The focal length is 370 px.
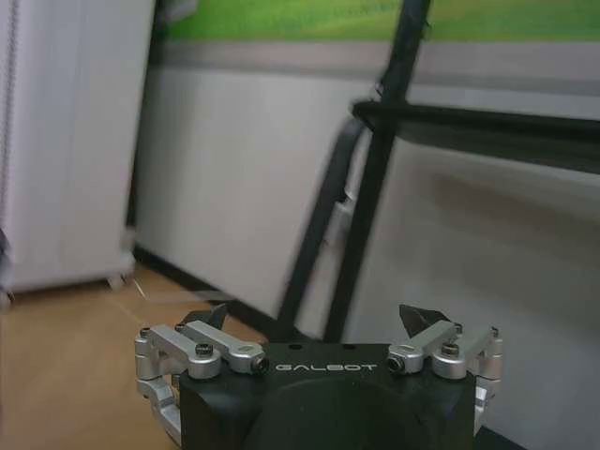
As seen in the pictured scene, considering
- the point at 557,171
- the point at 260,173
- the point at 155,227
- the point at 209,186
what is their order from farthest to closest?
the point at 155,227, the point at 209,186, the point at 260,173, the point at 557,171

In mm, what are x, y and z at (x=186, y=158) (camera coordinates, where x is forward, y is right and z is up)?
(1182, -351, 219)

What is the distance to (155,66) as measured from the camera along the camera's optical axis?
124.0 centimetres

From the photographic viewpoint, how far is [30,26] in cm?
73.9

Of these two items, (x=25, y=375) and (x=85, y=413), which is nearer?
(x=85, y=413)

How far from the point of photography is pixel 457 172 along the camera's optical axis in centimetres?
72.3

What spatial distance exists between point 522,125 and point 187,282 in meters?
1.04

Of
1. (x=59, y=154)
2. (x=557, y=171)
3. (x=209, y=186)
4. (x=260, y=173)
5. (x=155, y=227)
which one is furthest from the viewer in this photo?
(x=155, y=227)

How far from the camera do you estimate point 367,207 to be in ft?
2.21

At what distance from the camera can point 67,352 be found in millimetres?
782

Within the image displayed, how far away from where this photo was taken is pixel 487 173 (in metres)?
0.69

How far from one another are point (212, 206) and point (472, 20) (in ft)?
2.63

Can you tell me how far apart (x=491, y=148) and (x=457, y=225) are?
0.23 m

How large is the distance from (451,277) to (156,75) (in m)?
1.12

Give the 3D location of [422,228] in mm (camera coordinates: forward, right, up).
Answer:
(766, 266, -3)

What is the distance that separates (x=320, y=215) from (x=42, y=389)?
60.0cm

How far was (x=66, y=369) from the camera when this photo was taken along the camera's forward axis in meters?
0.73

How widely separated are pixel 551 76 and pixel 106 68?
0.93 metres

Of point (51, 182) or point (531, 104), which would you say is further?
point (51, 182)

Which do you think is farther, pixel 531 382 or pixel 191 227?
pixel 191 227

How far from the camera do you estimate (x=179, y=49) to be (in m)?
1.18

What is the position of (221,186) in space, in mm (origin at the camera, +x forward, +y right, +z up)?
(1093, -218, 121)

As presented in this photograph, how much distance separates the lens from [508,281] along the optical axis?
67.7 centimetres
